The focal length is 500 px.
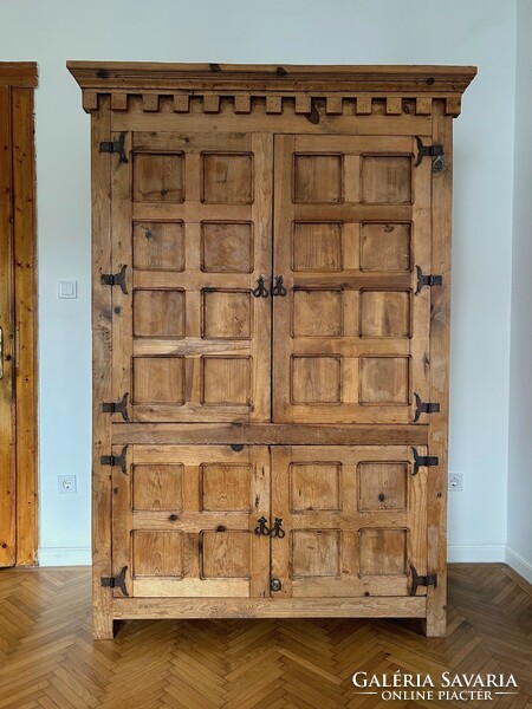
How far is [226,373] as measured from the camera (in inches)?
75.4

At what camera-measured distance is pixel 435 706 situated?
160cm

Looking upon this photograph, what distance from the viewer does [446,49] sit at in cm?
249

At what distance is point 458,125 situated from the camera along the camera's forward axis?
99.7 inches

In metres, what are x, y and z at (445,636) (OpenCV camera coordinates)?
(0.71, 1.12, 1.97)

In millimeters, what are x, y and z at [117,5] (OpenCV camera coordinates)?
(-733, -1727, 2447)

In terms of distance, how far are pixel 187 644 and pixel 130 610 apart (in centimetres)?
26

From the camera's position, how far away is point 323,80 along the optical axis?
184cm

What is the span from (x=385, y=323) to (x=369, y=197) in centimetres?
48

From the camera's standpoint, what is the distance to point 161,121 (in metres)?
1.88

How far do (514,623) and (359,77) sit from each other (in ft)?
7.45

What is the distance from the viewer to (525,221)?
8.02ft

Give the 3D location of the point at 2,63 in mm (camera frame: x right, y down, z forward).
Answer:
(-1292, -1431, 2432)

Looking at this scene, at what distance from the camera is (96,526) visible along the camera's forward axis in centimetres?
190

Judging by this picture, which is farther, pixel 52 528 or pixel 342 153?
pixel 52 528

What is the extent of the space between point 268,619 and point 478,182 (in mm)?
2326

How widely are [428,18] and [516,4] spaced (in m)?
0.46

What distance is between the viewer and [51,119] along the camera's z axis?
2.47 m

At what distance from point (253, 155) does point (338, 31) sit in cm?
112

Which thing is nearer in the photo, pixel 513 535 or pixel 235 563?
pixel 235 563

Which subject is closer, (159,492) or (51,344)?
(159,492)
